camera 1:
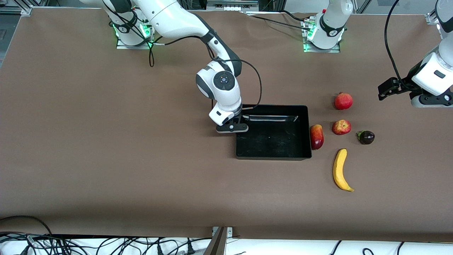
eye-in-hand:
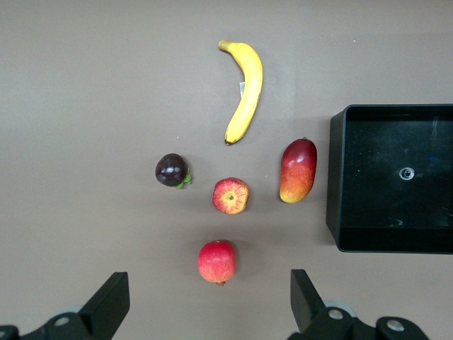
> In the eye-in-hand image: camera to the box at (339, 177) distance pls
0.422 metres, roughly.
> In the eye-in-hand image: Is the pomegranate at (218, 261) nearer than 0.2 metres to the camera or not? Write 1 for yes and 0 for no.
0
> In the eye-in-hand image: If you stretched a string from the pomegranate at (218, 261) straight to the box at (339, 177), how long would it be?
About 0.260 metres apart.
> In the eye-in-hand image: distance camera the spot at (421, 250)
Looks like 0.439 metres.
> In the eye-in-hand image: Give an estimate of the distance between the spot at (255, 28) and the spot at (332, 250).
0.455 metres
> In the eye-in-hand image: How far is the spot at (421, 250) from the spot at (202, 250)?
Looks like 0.373 metres.
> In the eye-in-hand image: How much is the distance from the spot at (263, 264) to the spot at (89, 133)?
Straight line: 0.447 metres.
